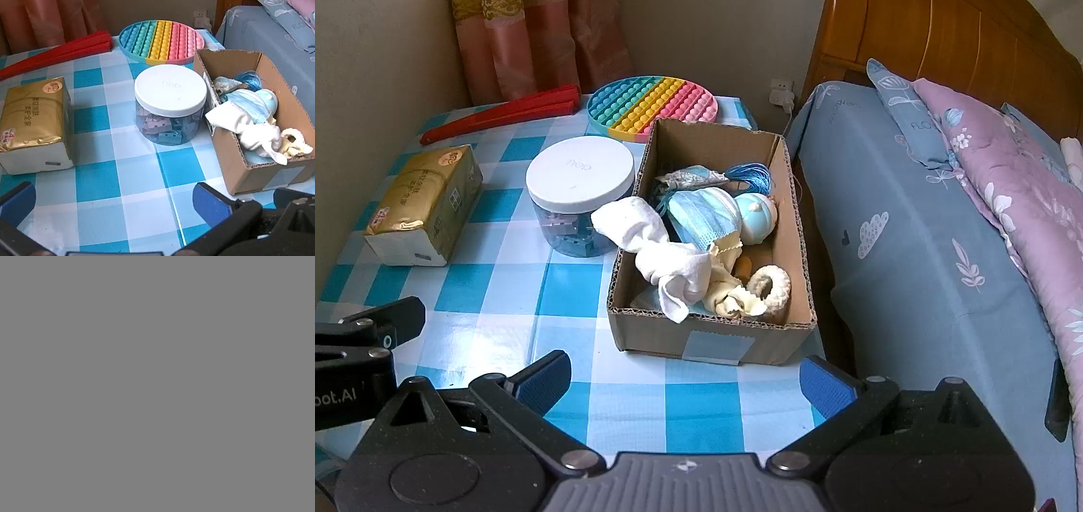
Input: Looking at this photo, what's the depth of the red folded fan at pixel column 53, row 55?
A. 304.5 centimeters
B. 87.0 centimeters
C. 46.5 centimeters
D. 162.7 centimeters
Output: C. 46.5 centimeters
Input: Taking 10 centimeters as the threshold, is the gold tissue pack at pixel column 33, row 125 beyond it from the camera?
A. No
B. Yes
Output: B. Yes
Input: Of the spot at pixel column 292, row 66 and the rainbow pop toy at pixel column 162, row 42, which sits deeper in the scene?
A. the rainbow pop toy at pixel column 162, row 42
B. the spot at pixel column 292, row 66
Output: B. the spot at pixel column 292, row 66
Input: The spot at pixel column 274, row 61 and the spot at pixel column 103, row 190: which one is nearer to the camera?
A. the spot at pixel column 274, row 61
B. the spot at pixel column 103, row 190
Output: B. the spot at pixel column 103, row 190
